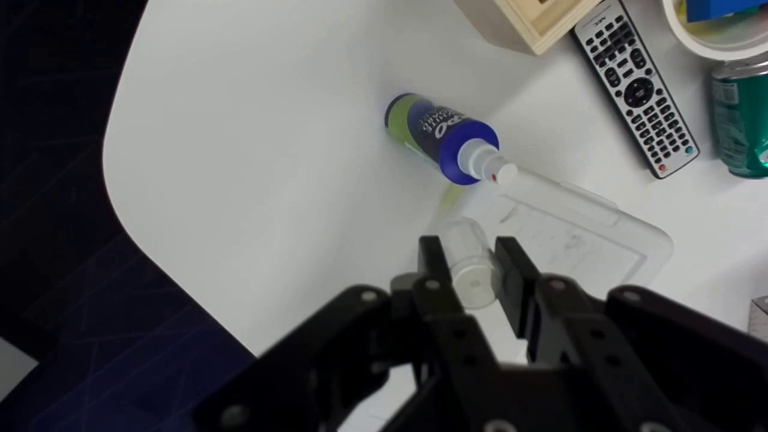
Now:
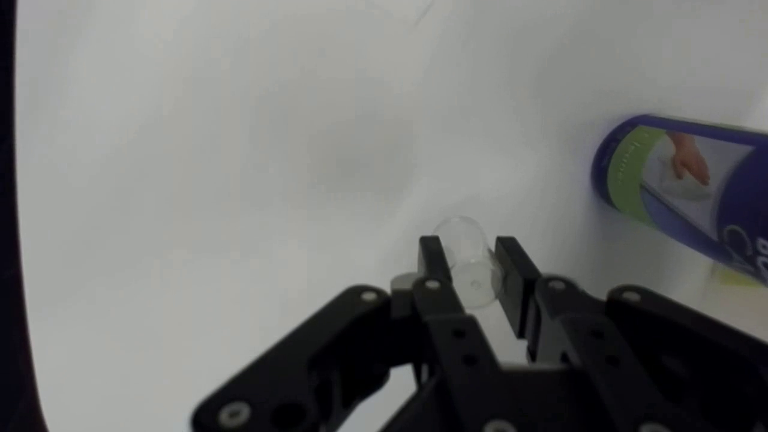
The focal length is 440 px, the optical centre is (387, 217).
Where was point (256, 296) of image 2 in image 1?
[221, 125]
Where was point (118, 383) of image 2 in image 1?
[142, 141]
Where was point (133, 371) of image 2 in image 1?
[151, 138]
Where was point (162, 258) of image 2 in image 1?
[184, 90]
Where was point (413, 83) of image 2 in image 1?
[323, 54]
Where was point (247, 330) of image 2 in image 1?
[211, 140]
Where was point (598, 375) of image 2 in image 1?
on the gripper
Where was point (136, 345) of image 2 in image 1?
[157, 126]
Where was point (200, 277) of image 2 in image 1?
[199, 105]
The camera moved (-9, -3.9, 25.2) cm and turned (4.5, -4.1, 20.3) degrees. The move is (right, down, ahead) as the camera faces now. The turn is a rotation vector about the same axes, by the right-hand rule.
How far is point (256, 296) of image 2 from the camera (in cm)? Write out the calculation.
Match in image 1: (221, 125)
Lens distortion: small
Corrected for the turn = (221, 125) rotated by (-4.5, 4.1, -20.3) degrees = (242, 217)
Parallax in y = 217 − 296 = -79 px
Pixels from centre = 217 − 217 = 0 px
Depth = (focal length × move down − pixels from centre × move ahead) ÷ parallax = (440 × (-3.9) − 0 × 25.2) ÷ (-79) = (-1716 − 0) ÷ (-79) = -1716 ÷ (-79) = 21.7 cm
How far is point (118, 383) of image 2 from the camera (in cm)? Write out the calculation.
Match in image 1: (142, 141)
Lens distortion: small
Corrected for the turn = (142, 141) rotated by (-4.5, 4.1, -20.3) degrees = (177, 258)
Parallax in y = 258 − 383 = -125 px
Pixels from centre = 258 − 217 = 41 px
Depth = (focal length × move down − pixels from centre × move ahead) ÷ parallax = (440 × (-3.9) − 41 × 25.2) ÷ (-125) = (-1716 − 1033.2) ÷ (-125) = -2749.2 ÷ (-125) = 22.0 cm
